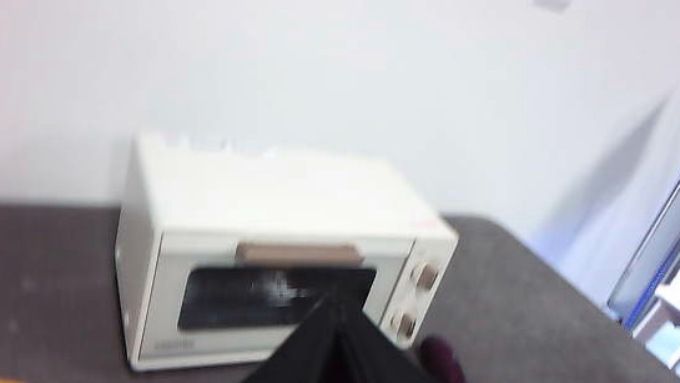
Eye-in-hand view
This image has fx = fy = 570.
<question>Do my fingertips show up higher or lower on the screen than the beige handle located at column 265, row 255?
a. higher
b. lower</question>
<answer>b</answer>
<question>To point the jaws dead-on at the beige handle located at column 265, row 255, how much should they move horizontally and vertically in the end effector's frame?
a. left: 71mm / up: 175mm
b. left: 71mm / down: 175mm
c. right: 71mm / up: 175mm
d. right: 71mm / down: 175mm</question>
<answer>b</answer>
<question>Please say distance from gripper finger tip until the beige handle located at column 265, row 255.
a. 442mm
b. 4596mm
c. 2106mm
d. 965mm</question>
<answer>a</answer>
